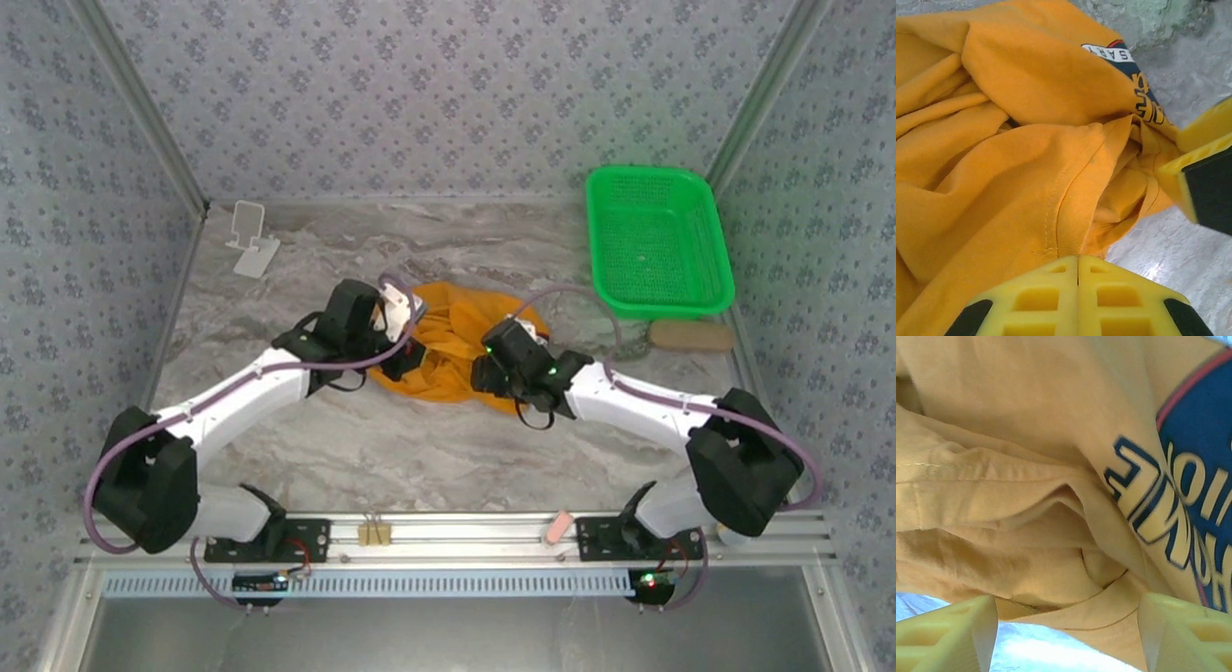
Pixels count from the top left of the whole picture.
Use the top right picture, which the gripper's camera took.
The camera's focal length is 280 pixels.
From the camera, how far is point x=1202, y=34? Roughly is fine.
368 mm
Who is nearer to the camera, point x=1139, y=45 or the t-shirt at x=985, y=140?
the t-shirt at x=985, y=140
Estimate the distance between the camera and point x=1133, y=52. Roughly is fine.
320 mm
need distance the t-shirt at x=985, y=140 to point x=1139, y=45
Roughly is fine.
246 mm
